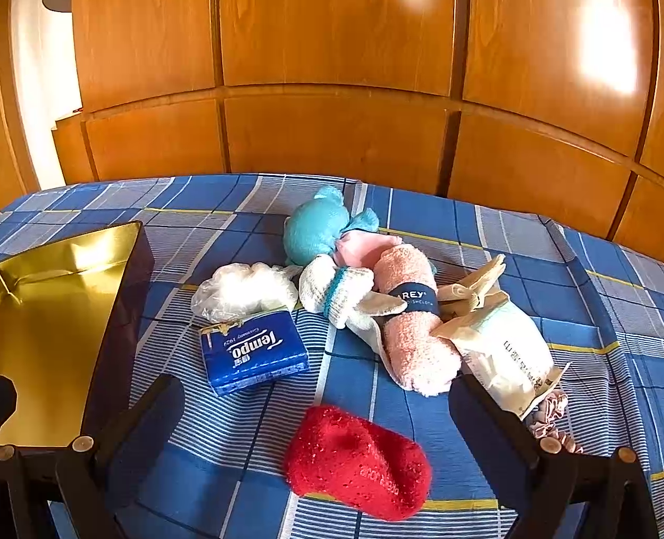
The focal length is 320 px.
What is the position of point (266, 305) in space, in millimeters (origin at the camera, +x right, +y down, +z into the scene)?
(-54, 29, 258)

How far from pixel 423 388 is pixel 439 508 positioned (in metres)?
0.085

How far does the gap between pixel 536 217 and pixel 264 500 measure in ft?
1.800

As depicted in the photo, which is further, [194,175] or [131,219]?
[194,175]

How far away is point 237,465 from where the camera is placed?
17.0 centimetres

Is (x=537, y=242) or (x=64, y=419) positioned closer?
(x=64, y=419)

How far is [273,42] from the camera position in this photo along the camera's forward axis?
402mm

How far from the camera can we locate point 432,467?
0.172 m

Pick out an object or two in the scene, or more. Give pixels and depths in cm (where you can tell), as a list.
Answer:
- blue tissue pack (255,353): 21.2 cm
- blue checked cloth (611,312)
- teal plush toy (318,226): 29.9 cm
- rolled pink towel (417,338): 21.2 cm
- white packet (510,353): 19.7 cm
- red fuzzy sock (360,464): 14.6 cm

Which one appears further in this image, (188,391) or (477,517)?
(188,391)

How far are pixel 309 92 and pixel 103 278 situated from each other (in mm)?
396

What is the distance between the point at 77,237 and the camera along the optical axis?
0.298m

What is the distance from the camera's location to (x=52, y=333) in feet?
0.782

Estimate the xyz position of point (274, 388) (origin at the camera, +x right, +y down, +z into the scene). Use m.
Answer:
(-0.041, 0.086, 0.220)

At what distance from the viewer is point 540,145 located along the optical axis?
1.369 feet

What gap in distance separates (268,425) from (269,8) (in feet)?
1.757

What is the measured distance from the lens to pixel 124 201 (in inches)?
18.67

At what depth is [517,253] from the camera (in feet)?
1.262
